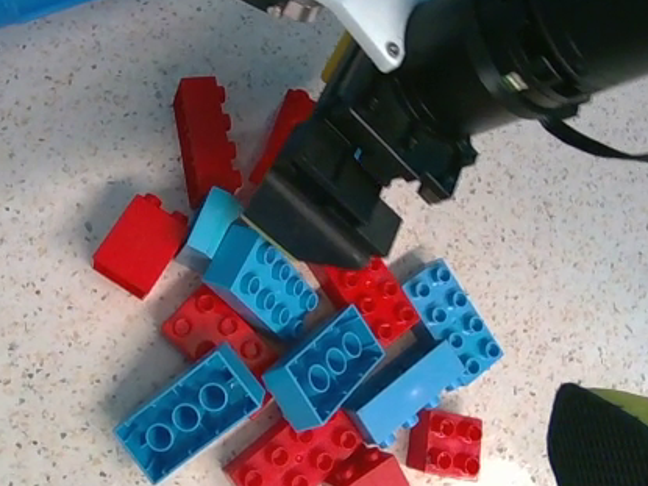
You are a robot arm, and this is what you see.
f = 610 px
Prompt: Suppose the small red lego at (x=445, y=441) gets nudged to the left in the picture; would it end up more centred?
Response: yes

Prompt: After exchanging the two side halves of this picture, would the right half contain the light blue brick at (x=216, y=394)?
Response: yes

Prompt: Measuring horizontal pixel position from the image's left edge, is the light blue brick at (x=216, y=394) farther from that edge than the small red lego at (x=445, y=441)?
Response: no

